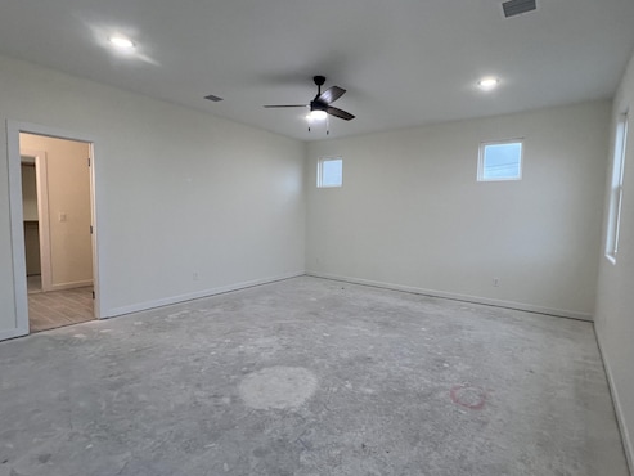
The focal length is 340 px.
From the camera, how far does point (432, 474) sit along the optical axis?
1689mm

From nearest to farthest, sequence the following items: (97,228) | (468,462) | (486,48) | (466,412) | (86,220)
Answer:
(468,462)
(466,412)
(486,48)
(97,228)
(86,220)

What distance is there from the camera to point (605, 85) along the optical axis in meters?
3.43

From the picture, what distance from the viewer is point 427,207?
5.39m

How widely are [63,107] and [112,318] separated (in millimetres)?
2424

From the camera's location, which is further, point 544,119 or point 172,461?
point 544,119

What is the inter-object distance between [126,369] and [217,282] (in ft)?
8.77

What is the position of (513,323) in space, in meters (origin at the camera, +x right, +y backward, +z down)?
(2.41, -3.98, 1.04)

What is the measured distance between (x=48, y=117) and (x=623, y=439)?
5.51 m

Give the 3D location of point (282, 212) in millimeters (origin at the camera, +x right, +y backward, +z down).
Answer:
(-642, -6525, -484)

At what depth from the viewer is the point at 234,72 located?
139 inches

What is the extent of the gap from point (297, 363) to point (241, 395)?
0.63 meters

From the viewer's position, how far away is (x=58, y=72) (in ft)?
12.3

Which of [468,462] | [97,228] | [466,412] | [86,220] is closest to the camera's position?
[468,462]

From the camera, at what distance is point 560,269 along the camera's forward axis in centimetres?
426

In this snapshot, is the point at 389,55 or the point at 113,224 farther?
the point at 113,224

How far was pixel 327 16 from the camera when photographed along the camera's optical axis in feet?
8.08

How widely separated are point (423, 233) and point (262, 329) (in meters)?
3.08

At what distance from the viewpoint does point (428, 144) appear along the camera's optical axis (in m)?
5.33

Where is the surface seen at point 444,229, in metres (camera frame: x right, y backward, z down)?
(2.03, -5.24, -0.13)

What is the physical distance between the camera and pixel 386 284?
19.5 feet

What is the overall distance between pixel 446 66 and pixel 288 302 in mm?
3551
